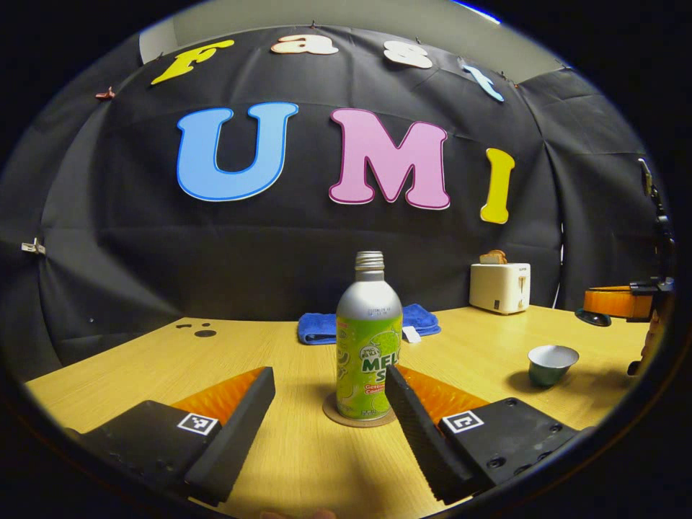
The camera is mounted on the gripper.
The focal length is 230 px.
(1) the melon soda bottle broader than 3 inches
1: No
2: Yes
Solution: 1
